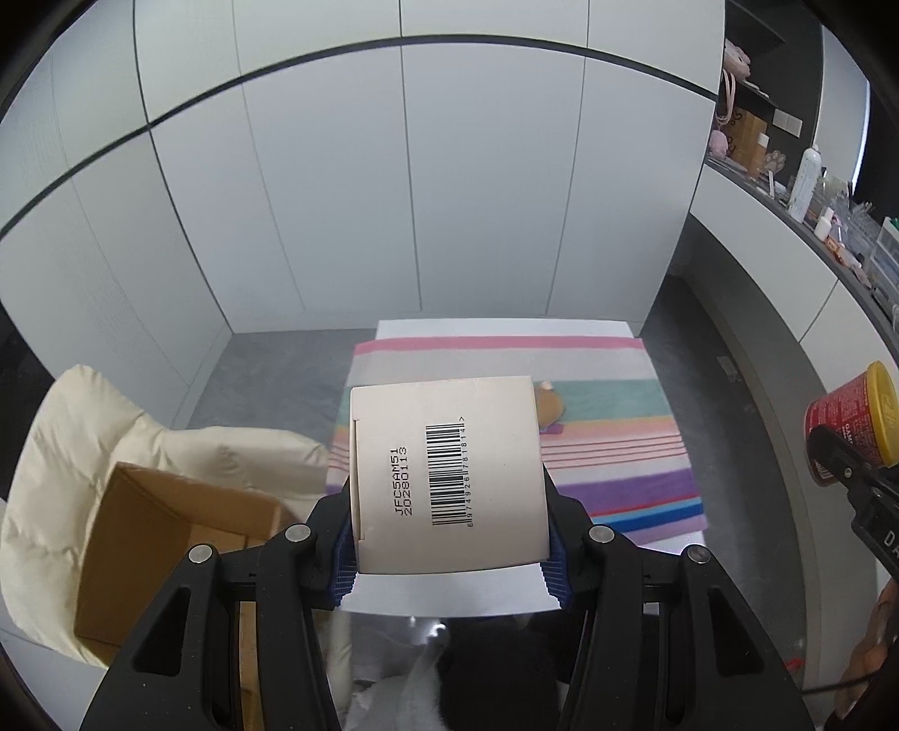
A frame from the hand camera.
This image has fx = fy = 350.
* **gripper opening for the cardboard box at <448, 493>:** 5.2 cm
